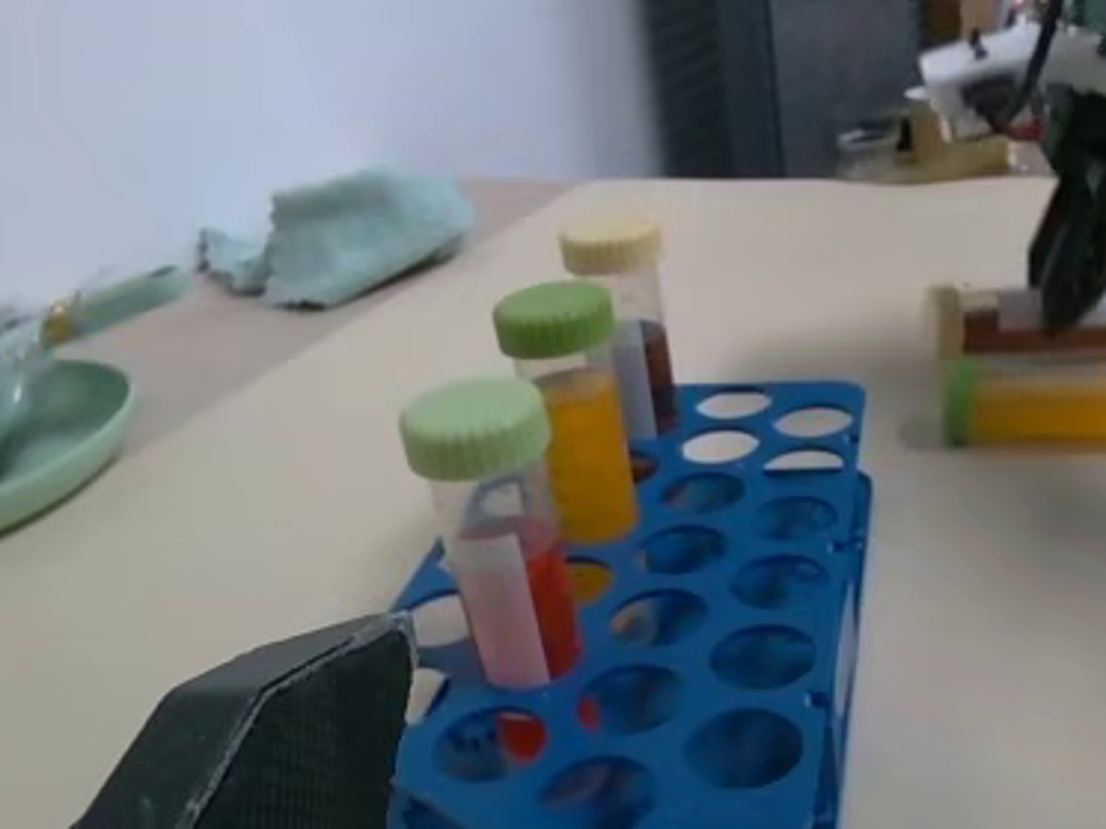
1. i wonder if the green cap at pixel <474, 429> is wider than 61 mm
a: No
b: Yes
a
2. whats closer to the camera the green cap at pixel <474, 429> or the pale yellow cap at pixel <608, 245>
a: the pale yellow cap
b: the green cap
b
